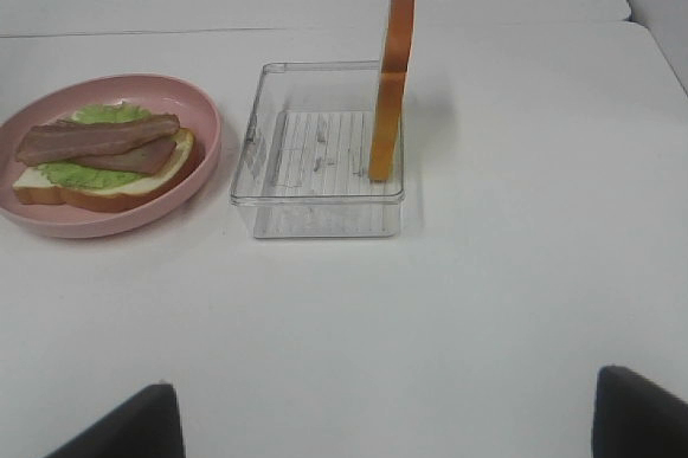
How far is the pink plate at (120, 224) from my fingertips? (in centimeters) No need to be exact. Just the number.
41
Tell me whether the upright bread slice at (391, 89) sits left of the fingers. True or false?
false
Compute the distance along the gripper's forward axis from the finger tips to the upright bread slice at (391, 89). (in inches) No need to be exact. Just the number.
14
